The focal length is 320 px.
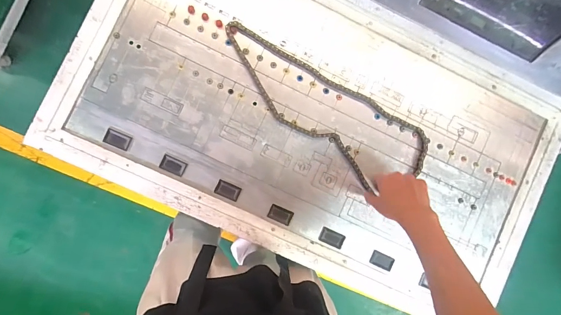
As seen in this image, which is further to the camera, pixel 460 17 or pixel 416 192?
pixel 460 17

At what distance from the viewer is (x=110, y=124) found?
0.616 metres

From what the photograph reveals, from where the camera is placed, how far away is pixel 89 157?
1.979 feet

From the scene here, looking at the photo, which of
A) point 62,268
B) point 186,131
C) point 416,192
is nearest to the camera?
point 416,192

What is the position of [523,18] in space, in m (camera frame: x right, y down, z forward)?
(0.478, -0.274, 0.624)

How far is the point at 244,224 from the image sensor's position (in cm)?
62.8

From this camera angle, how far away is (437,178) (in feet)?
2.229

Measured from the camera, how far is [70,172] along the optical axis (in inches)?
54.65

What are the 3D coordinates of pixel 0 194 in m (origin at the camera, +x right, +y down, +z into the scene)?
(-1.214, 0.158, 1.377)

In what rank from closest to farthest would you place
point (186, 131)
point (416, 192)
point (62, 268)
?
point (416, 192) < point (186, 131) < point (62, 268)

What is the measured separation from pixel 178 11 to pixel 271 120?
284 mm

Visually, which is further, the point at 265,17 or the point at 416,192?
the point at 265,17

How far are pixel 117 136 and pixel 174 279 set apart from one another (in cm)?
30.0

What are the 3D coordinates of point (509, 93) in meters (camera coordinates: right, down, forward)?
(0.502, -0.139, 0.695)

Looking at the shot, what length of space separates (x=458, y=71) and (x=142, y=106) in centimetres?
66.4

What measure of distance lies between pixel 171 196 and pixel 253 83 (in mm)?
275

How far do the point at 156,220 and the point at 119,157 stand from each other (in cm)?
90.4

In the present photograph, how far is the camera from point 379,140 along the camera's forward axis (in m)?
0.665

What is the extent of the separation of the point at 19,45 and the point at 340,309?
6.098 ft

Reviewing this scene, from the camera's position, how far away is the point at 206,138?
2.075 ft

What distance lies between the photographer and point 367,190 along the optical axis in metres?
0.645

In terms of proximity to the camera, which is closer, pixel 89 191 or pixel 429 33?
pixel 429 33

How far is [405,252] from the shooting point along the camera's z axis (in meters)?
0.652
